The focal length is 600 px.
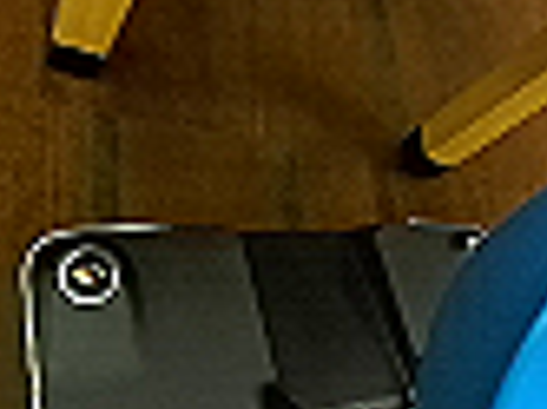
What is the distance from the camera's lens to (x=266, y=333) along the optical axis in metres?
0.599

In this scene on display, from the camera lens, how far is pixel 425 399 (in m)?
0.144

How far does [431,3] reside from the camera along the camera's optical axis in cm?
152.0

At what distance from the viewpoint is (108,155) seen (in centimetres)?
94.4

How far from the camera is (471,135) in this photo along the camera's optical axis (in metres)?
1.100

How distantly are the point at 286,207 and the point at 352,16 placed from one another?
529mm

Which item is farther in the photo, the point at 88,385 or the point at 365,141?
the point at 365,141

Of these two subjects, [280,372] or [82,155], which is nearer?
[280,372]

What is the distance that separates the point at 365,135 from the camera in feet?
4.035

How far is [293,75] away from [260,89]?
0.091 m

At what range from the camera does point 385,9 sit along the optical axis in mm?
1411

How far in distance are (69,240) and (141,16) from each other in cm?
60.8

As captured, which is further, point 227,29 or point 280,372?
point 227,29

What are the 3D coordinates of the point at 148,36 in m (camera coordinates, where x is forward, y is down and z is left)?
(1.062, -0.285, 0.210)

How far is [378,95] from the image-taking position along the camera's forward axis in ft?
4.246

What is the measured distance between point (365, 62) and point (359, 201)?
339mm

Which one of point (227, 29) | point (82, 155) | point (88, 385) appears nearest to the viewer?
point (88, 385)

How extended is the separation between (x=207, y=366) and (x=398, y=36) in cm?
106.1

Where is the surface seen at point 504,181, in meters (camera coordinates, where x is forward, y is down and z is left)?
(1.399, -0.056, -0.552)

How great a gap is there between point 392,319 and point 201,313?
0.238 metres

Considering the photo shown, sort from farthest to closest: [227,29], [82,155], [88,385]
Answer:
1. [227,29]
2. [82,155]
3. [88,385]

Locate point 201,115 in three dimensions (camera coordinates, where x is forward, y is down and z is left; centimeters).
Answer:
(105.4, -15.1, 12.2)

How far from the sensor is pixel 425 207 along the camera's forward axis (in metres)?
1.236
